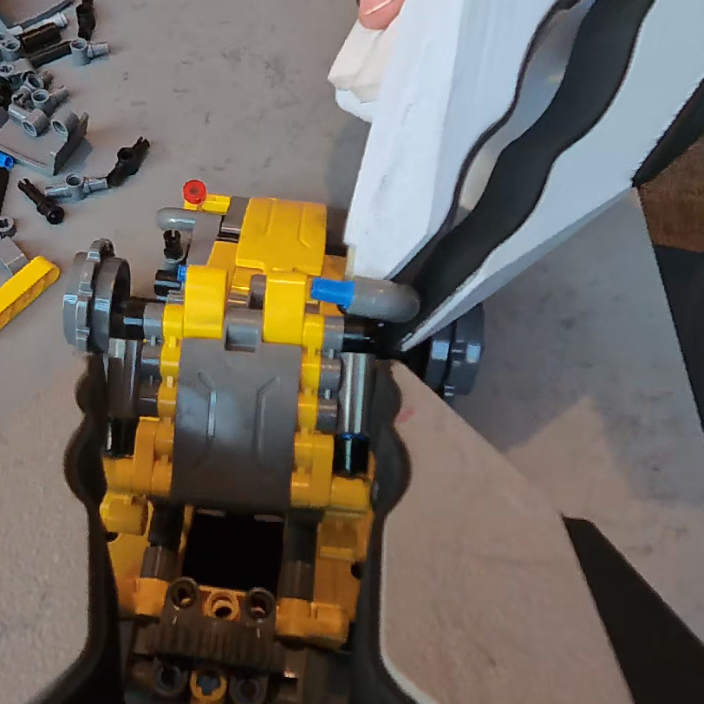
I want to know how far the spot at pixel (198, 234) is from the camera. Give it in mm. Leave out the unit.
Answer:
190
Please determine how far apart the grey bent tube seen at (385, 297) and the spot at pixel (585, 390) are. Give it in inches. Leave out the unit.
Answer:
5.3
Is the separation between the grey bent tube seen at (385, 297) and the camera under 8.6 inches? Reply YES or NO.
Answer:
YES
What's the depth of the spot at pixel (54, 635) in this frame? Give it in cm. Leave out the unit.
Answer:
6.8
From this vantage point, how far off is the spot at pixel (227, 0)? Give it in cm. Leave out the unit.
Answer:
33.4
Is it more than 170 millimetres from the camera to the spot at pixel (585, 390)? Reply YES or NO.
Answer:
YES
